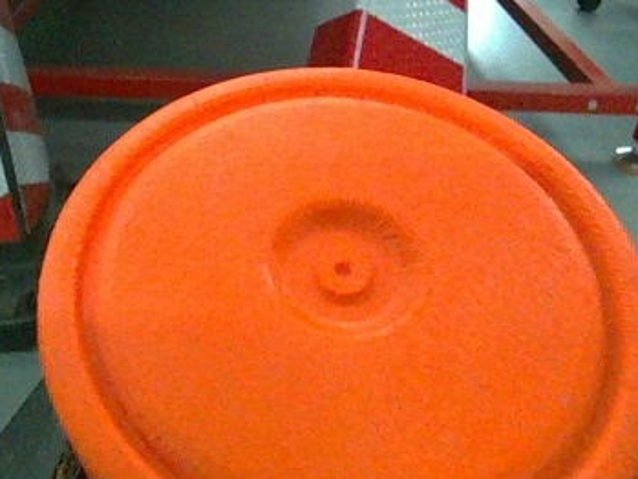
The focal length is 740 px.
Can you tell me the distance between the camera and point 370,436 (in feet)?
0.208

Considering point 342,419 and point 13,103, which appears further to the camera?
point 13,103

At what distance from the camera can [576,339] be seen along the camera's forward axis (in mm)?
66

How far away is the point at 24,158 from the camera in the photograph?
2.818ft

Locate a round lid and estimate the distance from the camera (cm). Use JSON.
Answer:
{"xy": [351, 326], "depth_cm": 6.5}

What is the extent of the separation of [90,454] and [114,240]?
0.058 ft

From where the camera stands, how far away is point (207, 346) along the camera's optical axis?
6.2 cm

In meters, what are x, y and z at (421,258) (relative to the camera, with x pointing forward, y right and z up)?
(0.066, 0.009, -0.002)

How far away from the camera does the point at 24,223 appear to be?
0.859 meters

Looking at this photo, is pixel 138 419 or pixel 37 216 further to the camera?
pixel 37 216

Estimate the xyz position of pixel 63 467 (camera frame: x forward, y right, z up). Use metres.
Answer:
(0.068, -0.024, -0.021)

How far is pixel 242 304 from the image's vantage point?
0.063 m

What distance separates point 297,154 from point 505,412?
0.028m

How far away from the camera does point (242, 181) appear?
0.065m

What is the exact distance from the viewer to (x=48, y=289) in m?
0.062

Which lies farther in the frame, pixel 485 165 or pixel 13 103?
pixel 13 103
